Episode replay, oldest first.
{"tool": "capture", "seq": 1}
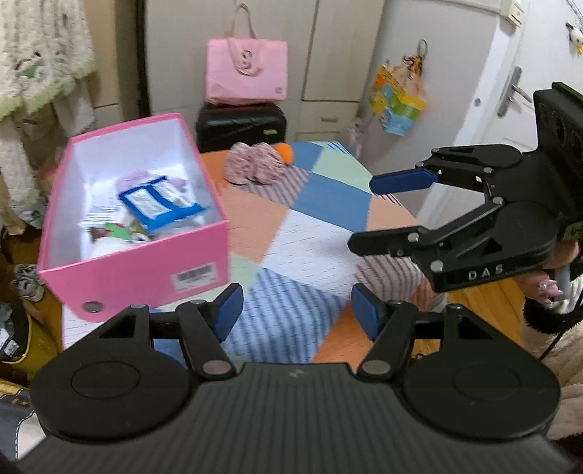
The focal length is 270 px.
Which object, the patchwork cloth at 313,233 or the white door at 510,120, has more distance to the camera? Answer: the white door
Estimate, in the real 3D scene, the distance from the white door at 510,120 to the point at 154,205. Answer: approx. 46.0 inches
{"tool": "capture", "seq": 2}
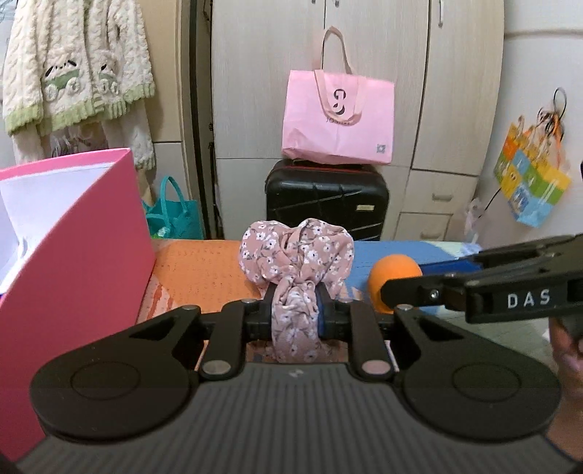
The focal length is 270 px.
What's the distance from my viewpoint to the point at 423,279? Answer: approx. 5.1 inches
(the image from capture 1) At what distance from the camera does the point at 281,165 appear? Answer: approx. 19.0 inches
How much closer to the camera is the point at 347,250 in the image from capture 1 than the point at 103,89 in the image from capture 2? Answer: 8.3 inches
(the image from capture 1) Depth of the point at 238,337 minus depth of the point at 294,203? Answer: approx. -6.8 inches
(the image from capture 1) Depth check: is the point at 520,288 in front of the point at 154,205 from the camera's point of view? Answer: no
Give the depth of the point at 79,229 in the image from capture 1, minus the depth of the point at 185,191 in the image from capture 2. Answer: -30.2 inches
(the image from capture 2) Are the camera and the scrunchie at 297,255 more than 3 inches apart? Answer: yes
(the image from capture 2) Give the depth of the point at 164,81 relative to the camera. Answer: approx. 32.8 inches
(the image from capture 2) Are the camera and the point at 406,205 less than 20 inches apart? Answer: no
